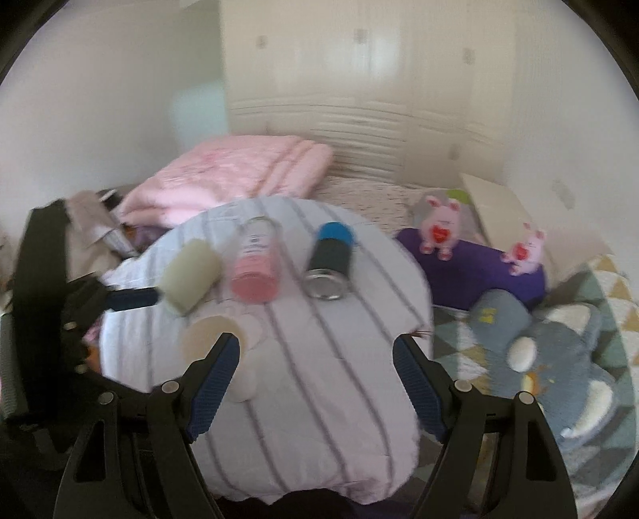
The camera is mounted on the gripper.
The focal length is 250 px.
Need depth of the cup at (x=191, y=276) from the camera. 0.320 m
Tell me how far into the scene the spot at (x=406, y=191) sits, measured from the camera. 1.441 m
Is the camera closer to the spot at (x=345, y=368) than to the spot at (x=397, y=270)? yep
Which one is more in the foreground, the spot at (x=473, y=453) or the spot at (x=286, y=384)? the spot at (x=473, y=453)
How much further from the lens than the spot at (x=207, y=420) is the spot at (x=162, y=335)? 0.234 m
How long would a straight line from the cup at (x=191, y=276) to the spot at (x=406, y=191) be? 1.456 m
